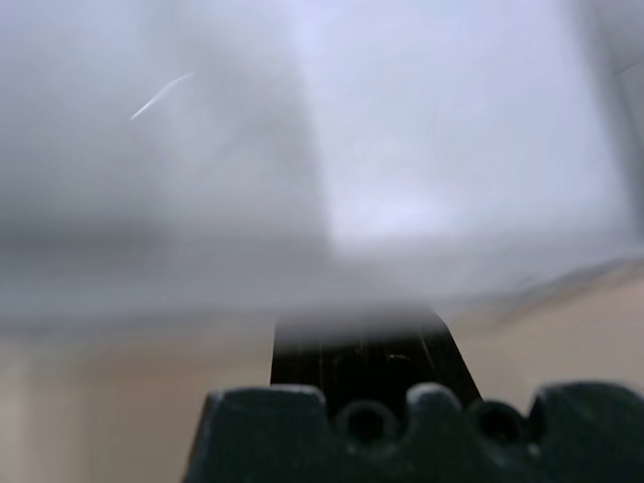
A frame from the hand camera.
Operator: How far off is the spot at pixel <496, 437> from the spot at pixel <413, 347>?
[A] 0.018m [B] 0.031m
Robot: A
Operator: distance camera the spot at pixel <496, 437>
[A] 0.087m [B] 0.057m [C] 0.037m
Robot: B
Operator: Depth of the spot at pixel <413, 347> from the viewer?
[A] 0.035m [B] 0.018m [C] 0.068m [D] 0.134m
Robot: C
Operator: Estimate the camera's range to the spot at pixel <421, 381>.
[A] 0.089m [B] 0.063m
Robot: B
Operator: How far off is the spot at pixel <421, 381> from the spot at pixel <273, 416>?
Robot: 0.024m
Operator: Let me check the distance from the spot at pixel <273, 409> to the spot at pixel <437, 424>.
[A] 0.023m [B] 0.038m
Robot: A
